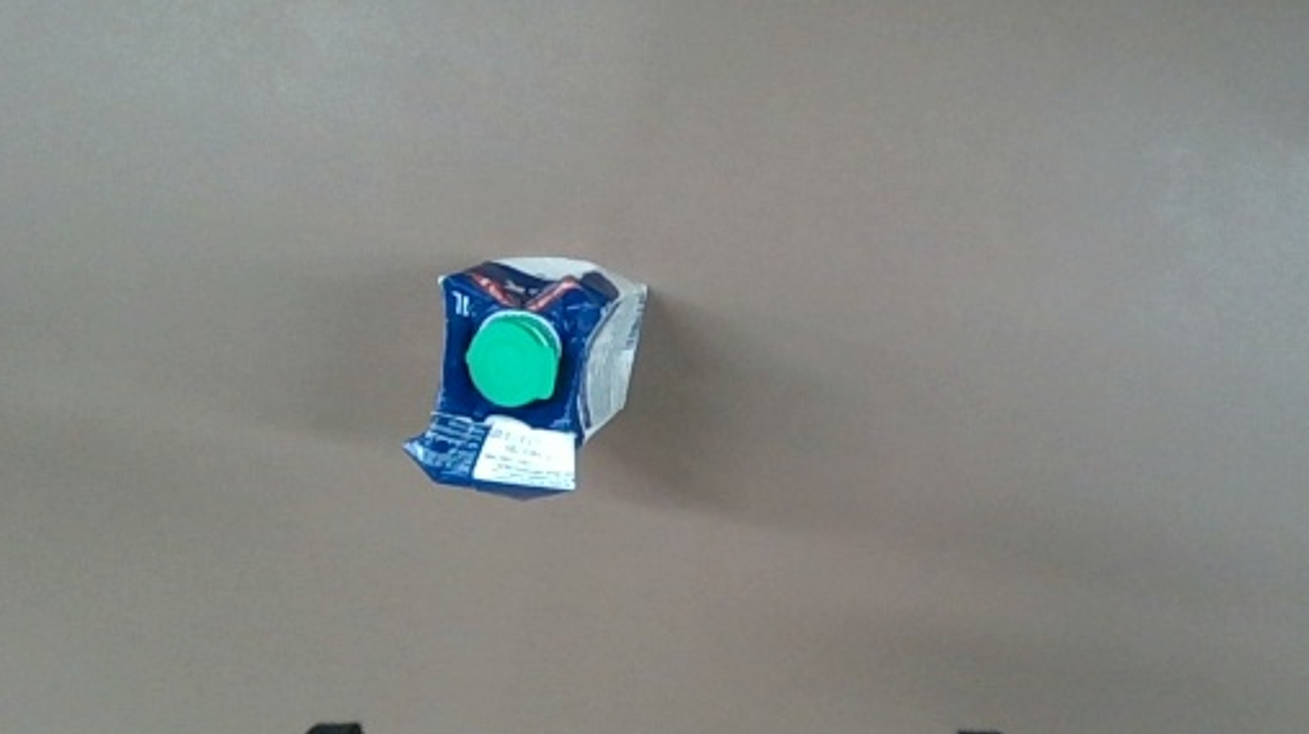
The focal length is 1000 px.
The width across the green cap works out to 4 cm.
